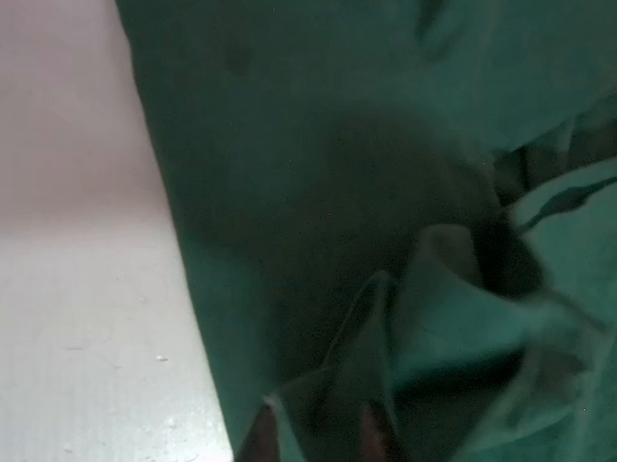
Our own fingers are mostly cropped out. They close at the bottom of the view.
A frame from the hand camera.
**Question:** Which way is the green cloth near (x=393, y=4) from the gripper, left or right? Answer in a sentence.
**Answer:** Relative to my fingers, the green cloth near (x=393, y=4) is on my right.

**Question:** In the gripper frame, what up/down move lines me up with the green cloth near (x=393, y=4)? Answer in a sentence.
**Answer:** The gripper's vertical error to the green cloth near (x=393, y=4), expressed in its own frame, is 7.8 cm up.

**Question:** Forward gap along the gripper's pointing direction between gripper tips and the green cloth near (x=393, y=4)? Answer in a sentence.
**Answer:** In the gripper's forward direction, the gap from the tips to the green cloth near (x=393, y=4) measures 11.5 cm.

